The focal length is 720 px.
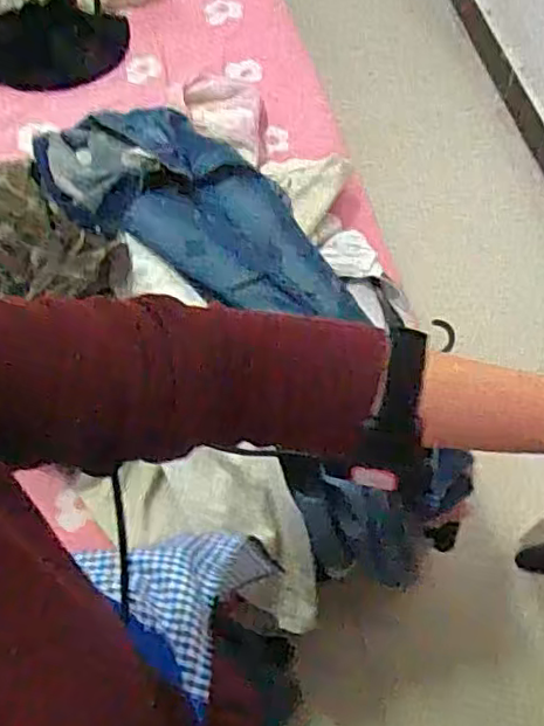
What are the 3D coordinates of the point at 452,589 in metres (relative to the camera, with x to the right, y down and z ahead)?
(0.361, 0.455, 1.439)

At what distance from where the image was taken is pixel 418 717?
4.550 ft

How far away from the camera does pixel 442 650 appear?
1422 millimetres

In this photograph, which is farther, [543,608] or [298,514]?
[543,608]

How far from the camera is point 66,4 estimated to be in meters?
1.626

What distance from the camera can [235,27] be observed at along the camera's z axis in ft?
5.292

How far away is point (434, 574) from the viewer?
1.458 metres

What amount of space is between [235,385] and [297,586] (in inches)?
30.45

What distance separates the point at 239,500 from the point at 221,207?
472 millimetres

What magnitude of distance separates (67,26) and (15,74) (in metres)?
0.156

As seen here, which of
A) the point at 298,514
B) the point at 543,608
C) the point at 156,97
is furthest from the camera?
the point at 156,97

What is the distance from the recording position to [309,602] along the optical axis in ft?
3.674

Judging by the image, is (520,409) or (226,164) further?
(226,164)

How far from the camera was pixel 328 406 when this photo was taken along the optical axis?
418 mm

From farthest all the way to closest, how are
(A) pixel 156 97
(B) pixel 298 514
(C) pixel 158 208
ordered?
(A) pixel 156 97
(C) pixel 158 208
(B) pixel 298 514

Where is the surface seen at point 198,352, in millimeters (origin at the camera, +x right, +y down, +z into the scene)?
(-41, -6, 403)

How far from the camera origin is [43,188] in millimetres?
1202

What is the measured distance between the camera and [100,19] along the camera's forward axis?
1.627 metres

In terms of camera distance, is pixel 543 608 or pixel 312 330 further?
pixel 543 608

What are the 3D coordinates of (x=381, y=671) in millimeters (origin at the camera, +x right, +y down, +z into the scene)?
(221, 620, 1443)

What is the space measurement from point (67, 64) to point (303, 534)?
114.6cm

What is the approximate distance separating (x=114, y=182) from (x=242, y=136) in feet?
0.961

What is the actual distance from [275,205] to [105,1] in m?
0.776
